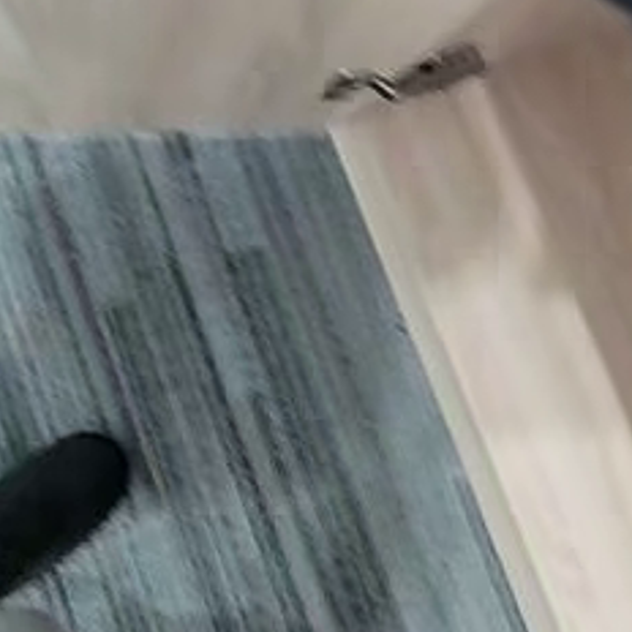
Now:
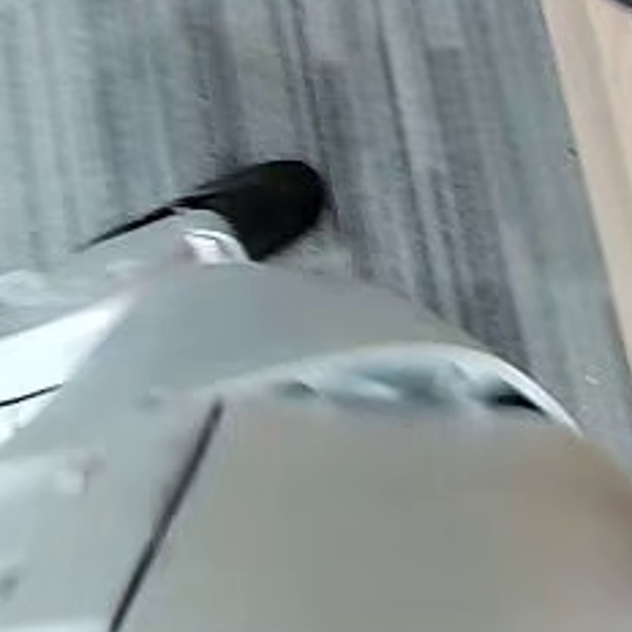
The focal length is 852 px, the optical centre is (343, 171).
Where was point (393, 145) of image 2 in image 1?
[203, 378]
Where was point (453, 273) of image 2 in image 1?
[290, 502]
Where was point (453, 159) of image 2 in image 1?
[273, 373]
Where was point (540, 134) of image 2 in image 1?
[364, 320]
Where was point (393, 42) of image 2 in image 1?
[184, 259]
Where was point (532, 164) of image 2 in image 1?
[360, 356]
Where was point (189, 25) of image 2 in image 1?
out of view
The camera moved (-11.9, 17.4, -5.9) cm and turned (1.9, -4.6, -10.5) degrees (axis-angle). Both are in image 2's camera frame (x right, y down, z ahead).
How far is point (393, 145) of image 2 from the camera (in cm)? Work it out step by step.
Same point in image 1: (203, 378)
Lens distortion: small
With the camera's turn undone = (203, 378) rotated by (-1.9, 4.6, 10.5) degrees = (234, 383)
Parallax in y = 383 - 145 = 238 px
Pixels from centre = 383 - 171 = 212 px
Depth = (focal length · move down - pixels from centre · move ahead) / parallax = (852 · 17.4 - 212 · (-5.9)) / 238 = (14824.8 - (-1250.8)) / 238 = 16075.6 / 238 = 67.5 cm
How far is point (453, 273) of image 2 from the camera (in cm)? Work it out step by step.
Same point in image 1: (290, 502)
Lens distortion: small
With the camera's turn undone = (290, 502) rotated by (-1.9, 4.6, 10.5) degrees = (295, 524)
Parallax in y = 524 - 273 = 251 px
Pixels from centre = 524 - 171 = 353 px
Depth = (focal length · move down - pixels from centre · move ahead) / parallax = (852 · 17.4 - 353 · (-5.9)) / 251 = (14824.8 - (-2082.7)) / 251 = 16907.5 / 251 = 67.4 cm
